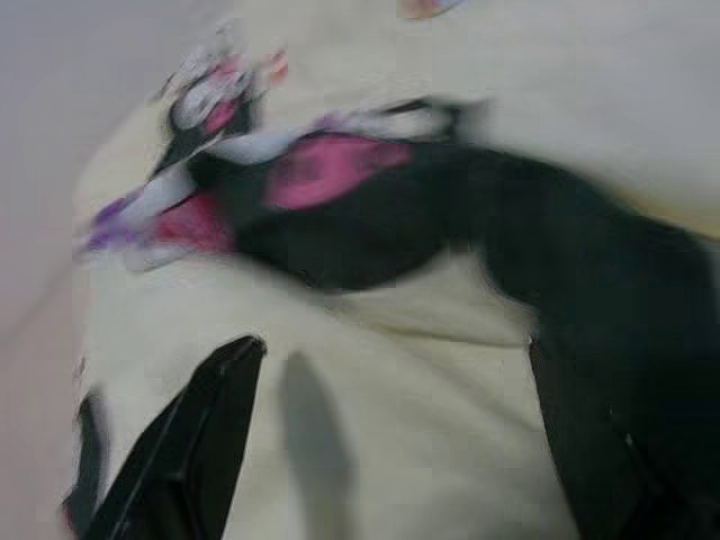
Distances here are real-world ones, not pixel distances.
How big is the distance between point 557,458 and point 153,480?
0.232 feet

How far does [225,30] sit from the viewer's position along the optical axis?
25.23 inches

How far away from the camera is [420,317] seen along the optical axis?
135mm

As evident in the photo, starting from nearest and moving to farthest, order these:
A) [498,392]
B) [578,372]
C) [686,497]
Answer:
[686,497] < [578,372] < [498,392]

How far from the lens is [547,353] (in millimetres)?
96

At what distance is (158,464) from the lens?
0.226 ft

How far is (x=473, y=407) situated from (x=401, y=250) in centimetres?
4.7

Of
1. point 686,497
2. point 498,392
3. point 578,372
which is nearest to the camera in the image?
point 686,497

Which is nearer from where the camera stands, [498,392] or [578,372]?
[578,372]

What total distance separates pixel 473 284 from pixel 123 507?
90mm

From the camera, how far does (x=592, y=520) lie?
74mm

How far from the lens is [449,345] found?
0.14 metres

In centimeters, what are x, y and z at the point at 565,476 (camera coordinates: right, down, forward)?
(3.7, 3.8, 8.3)

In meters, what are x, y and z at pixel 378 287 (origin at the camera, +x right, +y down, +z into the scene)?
(0.004, 0.005, 0.124)

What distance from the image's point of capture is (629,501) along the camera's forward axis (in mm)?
66

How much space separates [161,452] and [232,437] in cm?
1.8

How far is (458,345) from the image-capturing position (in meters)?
0.13

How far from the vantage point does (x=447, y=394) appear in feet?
0.43

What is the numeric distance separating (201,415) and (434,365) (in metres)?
0.08

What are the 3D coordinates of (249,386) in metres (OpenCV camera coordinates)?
(-0.026, 0.026, 0.103)

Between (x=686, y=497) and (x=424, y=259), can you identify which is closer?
(x=686, y=497)

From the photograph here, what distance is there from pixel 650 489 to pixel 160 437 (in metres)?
0.07

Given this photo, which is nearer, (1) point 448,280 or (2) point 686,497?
(2) point 686,497
